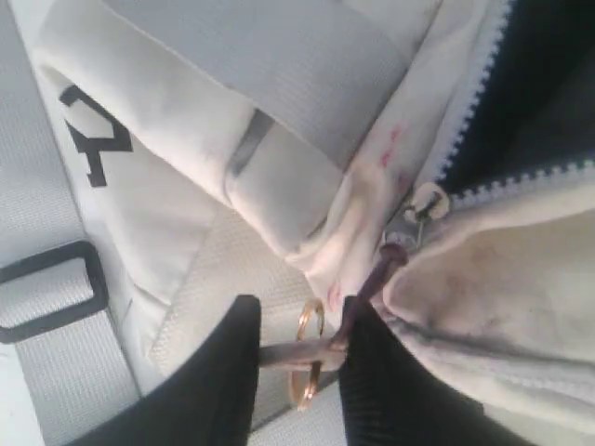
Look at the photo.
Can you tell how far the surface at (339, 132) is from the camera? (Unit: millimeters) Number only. 141
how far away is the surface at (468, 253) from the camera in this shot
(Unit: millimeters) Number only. 137
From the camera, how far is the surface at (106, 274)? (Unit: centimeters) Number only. 19.2
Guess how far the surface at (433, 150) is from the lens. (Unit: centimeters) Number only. 12.9
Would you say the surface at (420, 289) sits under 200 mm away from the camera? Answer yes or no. yes
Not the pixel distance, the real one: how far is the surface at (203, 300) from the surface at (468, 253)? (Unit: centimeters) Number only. 9.6
